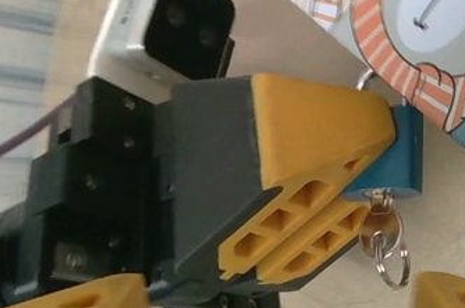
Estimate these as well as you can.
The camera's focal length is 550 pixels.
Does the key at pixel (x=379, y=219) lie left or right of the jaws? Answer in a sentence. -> The lateral correction needed for the key at pixel (x=379, y=219) is to the right.
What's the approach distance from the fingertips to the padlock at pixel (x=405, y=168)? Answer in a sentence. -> Measured along the approach axis, the fingertips are short of the padlock at pixel (x=405, y=168) by 5.5 centimeters.
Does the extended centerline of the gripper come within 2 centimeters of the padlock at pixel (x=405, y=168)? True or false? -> False
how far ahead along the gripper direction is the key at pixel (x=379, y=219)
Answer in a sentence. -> To be level with the key at pixel (x=379, y=219), the gripper must still advance 5.8 centimeters.
